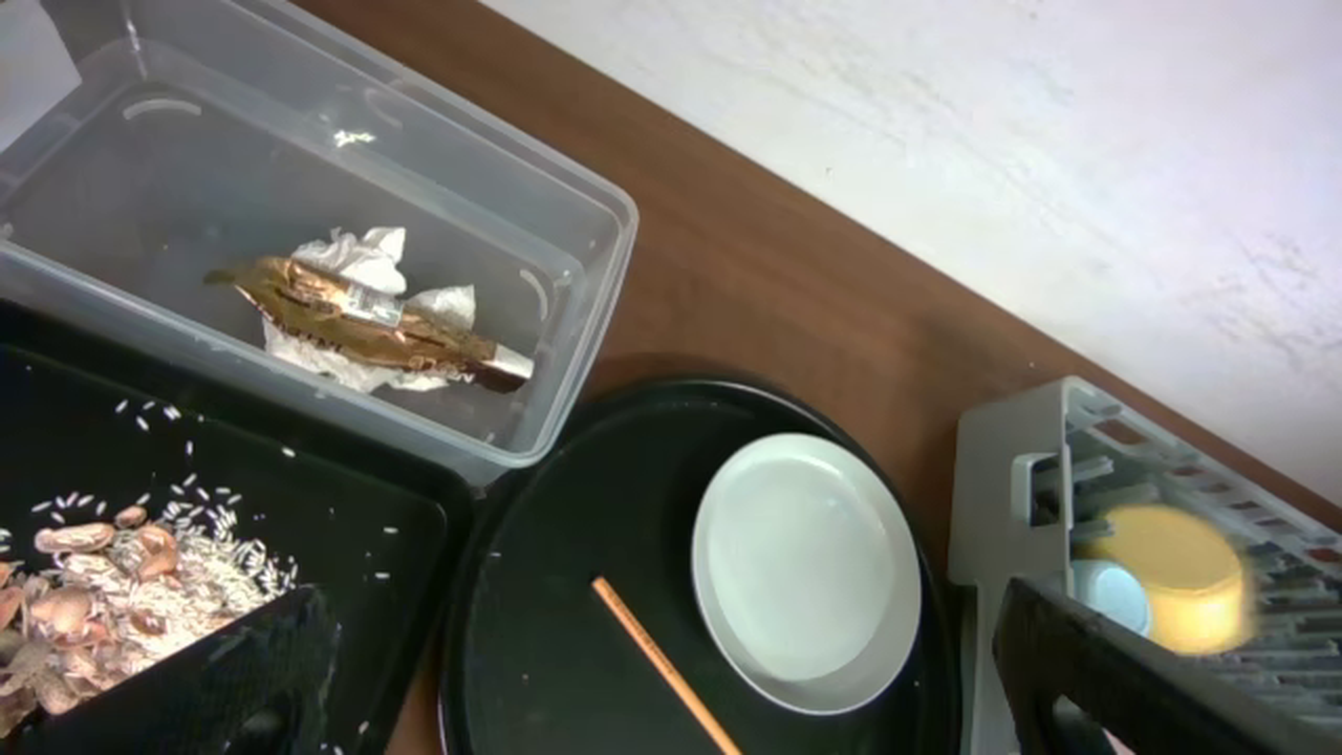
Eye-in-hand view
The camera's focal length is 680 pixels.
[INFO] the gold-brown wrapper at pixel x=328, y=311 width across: 40 mm
